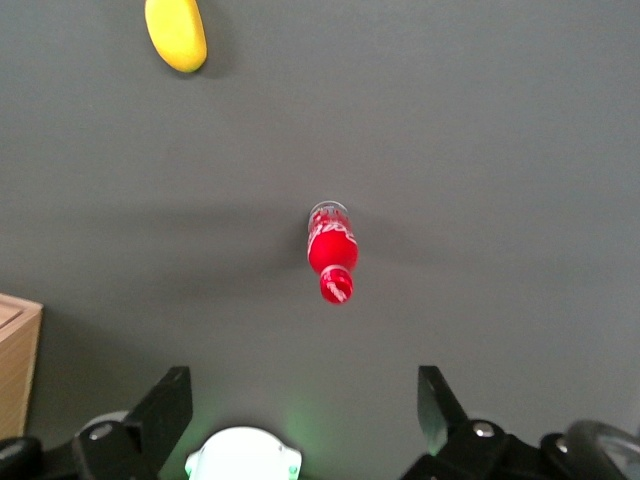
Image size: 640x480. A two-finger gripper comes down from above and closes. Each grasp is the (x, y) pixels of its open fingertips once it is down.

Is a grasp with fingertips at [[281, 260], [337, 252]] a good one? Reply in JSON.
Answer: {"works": false, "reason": "slips"}

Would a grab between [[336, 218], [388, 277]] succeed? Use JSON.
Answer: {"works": false, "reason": "misses"}

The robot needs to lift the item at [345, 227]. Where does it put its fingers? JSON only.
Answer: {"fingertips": [[306, 271], [361, 262]]}

